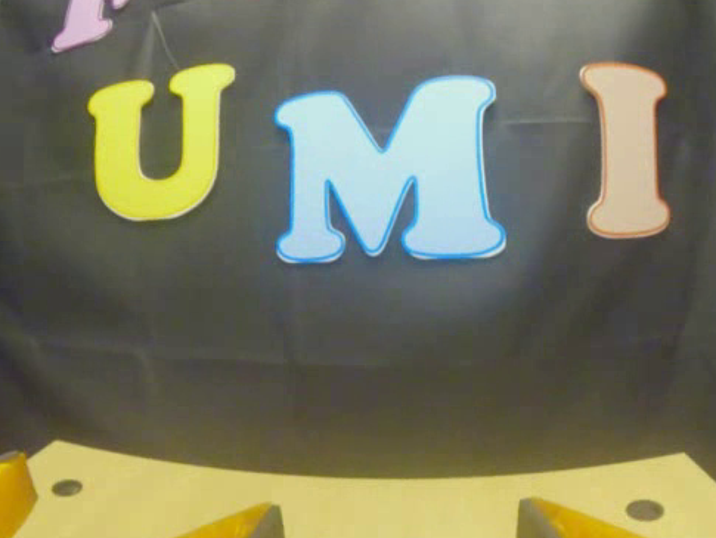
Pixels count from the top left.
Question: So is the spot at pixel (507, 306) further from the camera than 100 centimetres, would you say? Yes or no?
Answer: No

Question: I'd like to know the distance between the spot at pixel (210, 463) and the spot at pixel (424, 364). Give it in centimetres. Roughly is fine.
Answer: 43 centimetres

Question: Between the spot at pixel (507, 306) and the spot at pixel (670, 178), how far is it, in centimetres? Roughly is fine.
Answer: 35 centimetres

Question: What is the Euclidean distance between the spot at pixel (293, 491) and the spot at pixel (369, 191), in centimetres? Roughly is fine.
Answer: 51 centimetres

